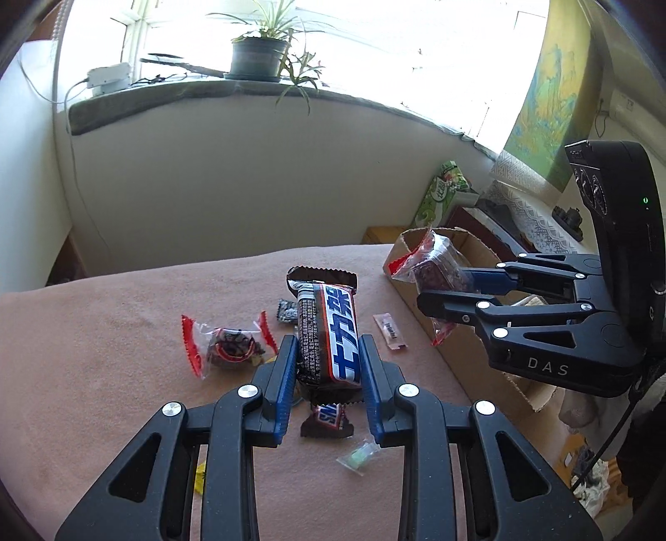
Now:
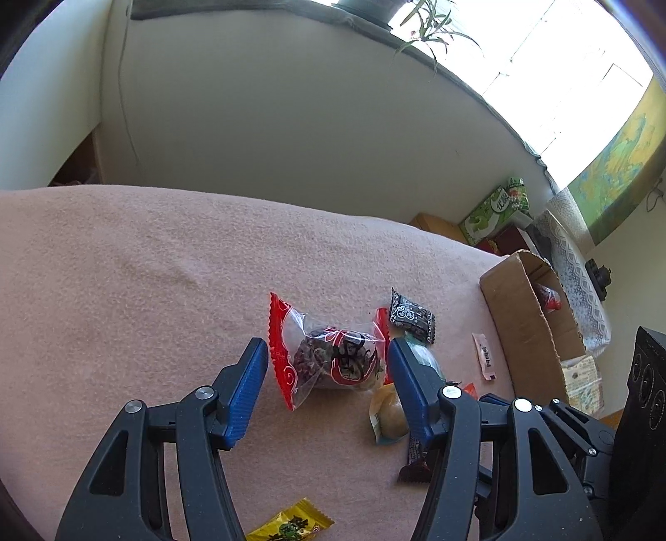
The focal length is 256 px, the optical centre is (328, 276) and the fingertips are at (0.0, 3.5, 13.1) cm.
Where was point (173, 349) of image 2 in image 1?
[143, 362]
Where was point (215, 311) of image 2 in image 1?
[164, 337]
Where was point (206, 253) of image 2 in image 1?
[156, 305]
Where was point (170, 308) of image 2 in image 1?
[140, 340]
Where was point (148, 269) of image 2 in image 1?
[125, 321]
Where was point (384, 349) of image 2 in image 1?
[267, 338]
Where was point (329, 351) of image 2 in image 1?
[216, 340]
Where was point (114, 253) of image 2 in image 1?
[105, 317]
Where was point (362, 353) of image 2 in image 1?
[240, 339]
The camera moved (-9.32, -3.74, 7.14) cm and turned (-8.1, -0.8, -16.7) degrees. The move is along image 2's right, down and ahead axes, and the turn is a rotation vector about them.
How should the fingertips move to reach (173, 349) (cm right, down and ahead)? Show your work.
Match in image 1: (143, 362)
Lens distortion: noticeable, but triangulation still works here
Without the rotation = (143, 362) rotated by (8.1, 0.8, 16.7) degrees = (141, 270)
Disparity in y = 270 − 349 = -79 px
Pixels from centre = 270 − 276 = -6 px
Depth = (focal length × move down − pixels from centre × move ahead) ÷ disparity = (256 × (-3.74) − (-6) × 7.14) ÷ (-79) = (-957.44 − (-42.84)) ÷ (-79) = -914.6 ÷ (-79) = 11.6 cm
Right of the camera ≈ -8.4 cm
Down from the camera ≈ 4.0 cm
From the fingertips = (right, down, depth) − fingertips = (-8.4, 4.0, 11.6) − (0.0, 3.5, 13.1) = (-8.4, 0.5, -1.5) cm
Would closing now pinch that exact spot? no
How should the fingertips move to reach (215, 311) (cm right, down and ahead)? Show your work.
Match in image 1: (164, 337)
Lens distortion: noticeable, but triangulation still works here
Without the rotation = (164, 337) rotated by (8.1, 0.8, 16.7) degrees = (165, 252)
Disparity in y = 252 − 311 = -59 px
Pixels from centre = 252 − 276 = -24 px
Depth = (focal length × move down − pixels from centre × move ahead) ÷ disparity = (256 × (-3.74) − (-24) × 7.14) ÷ (-59) = (-957.44 − (-171.36)) ÷ (-59) = -786.08 ÷ (-59) = 13.3 cm
Right of the camera ≈ -6.3 cm
Down from the camera ≈ 2.0 cm
From the fingertips = (right, down, depth) − fingertips = (-6.3, 2.0, 13.3) − (0.0, 3.5, 13.1) = (-6.3, -1.5, 0.2) cm
Would closing now pinch that exact spot? no
